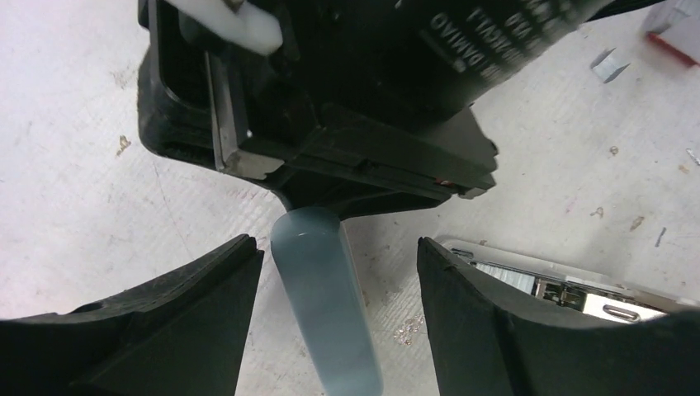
<question>From this vantage point, how far off is pixel (415, 313), in mm? A rough figure will do.</question>
<answer>around 206 mm</answer>
<question>depth from camera for pixel (629, 311)
Give it in mm. A rough figure will do.</question>
<answer>around 166 mm</answer>
<question>Compare the depth of pixel (382, 191) and pixel (415, 161); which is closer to the camera?</question>
<answer>pixel (415, 161)</answer>
<question>In terms of distance from the camera, does pixel (561, 16) exceed pixel (662, 162)?</question>
<answer>no</answer>
